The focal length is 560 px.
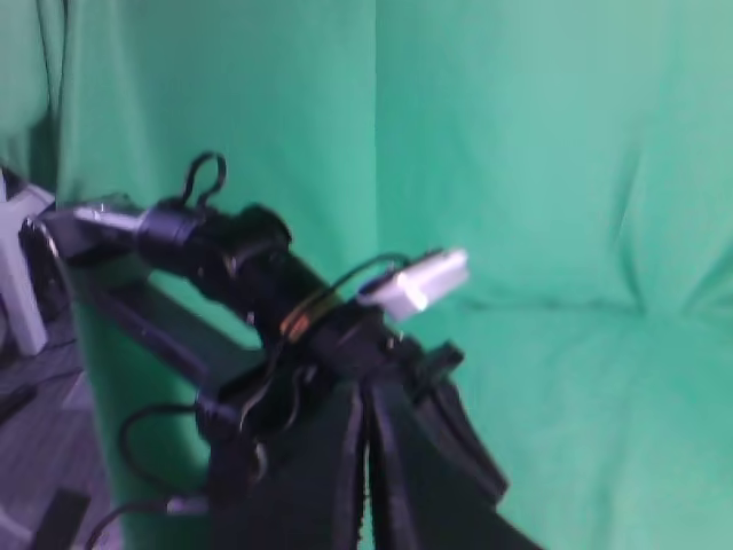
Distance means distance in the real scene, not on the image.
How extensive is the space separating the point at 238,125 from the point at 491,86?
1.031 feet

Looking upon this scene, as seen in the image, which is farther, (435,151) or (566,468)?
(435,151)

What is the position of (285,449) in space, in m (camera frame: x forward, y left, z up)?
(0.307, 0.045, -0.106)

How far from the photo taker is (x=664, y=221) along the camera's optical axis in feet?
2.467

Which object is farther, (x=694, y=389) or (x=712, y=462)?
(x=694, y=389)

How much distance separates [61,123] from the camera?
0.564 metres

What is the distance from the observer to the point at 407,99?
716mm

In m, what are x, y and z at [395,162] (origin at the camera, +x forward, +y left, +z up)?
(0.758, -0.036, 0.125)

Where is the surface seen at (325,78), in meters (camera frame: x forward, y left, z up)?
(0.676, 0.052, 0.211)

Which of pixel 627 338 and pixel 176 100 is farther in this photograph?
pixel 627 338

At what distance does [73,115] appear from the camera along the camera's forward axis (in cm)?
56.2

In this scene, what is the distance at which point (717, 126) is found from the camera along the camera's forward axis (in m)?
0.689

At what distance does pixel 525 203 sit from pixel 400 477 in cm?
73.2

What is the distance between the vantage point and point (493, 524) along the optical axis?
69mm

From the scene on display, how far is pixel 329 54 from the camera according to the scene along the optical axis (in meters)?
0.666

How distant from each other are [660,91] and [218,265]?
591 mm

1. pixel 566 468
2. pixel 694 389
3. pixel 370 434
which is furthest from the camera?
pixel 694 389

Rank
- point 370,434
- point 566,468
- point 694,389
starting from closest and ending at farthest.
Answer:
point 370,434, point 566,468, point 694,389

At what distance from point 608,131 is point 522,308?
281 millimetres

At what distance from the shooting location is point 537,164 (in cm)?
74.6

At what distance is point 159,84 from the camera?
23.88 inches

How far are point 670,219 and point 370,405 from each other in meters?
0.762

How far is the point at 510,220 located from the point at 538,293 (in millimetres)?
130
